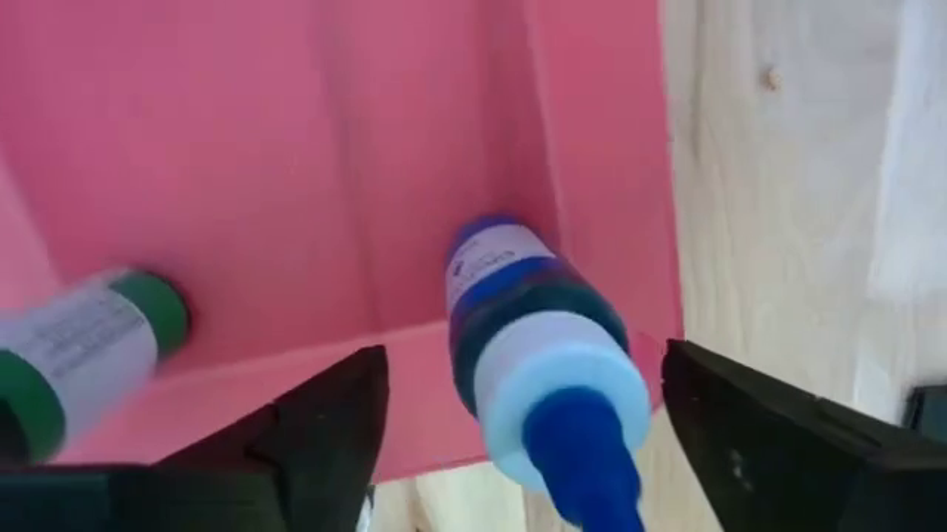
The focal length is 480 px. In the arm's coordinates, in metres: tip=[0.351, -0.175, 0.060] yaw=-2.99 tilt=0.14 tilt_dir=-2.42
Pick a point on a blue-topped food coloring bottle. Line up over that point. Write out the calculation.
Blue-topped food coloring bottle: at (540, 355)
Spot straight below the gripper: (521, 354)
Offset right in the image ~ -0.004 m
Offset up in the image ~ 0.014 m
Image right, in the arm's axes = (cos(yaw), sin(yaw)) = (cos(-2.99), sin(-2.99)) = (-0.989, -0.151)
Image up, in the arm's axes = (-sin(yaw), cos(yaw)) = (0.151, -0.989)
Move = offset right * image right + offset up * image up = -0.004 * (-0.989, -0.151) + 0.014 * (0.151, -0.989) = (0.006, -0.013) m
Target = tip + move = (0.351, -0.175) + (0.006, -0.013) = (0.357, -0.188) m
Distance to move = sqrt(0.006**2 + (-0.013)**2) = 0.014 m
Lined up to begin with (within 0.02 m)? 0.014 < 0.02, so yes
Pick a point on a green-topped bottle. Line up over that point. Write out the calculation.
Green-topped bottle: at (82, 355)
Spot straight below the gripper: (521, 354)
Offset right in the image ~ -0.109 m
Offset up in the image ~ -0.004 m
Image right, in the arm's axes = (cos(yaw), sin(yaw)) = (cos(-2.99), sin(-2.99)) = (-0.989, -0.151)
Image up, in the arm's axes = (-sin(yaw), cos(yaw)) = (0.151, -0.989)
Move = offset right * image right + offset up * image up = -0.109 * (-0.989, -0.151) + (-0.004) * (0.151, -0.989) = (0.107, 0.020) m
Target = tip + move = (0.351, -0.175) + (0.107, 0.020) = (0.458, -0.155) m
Distance to move = sqrt(0.107**2 + 0.020**2) = 0.109 m
Lined up to begin with (within 0.02 m)? 0.109 >= 0.02, so no
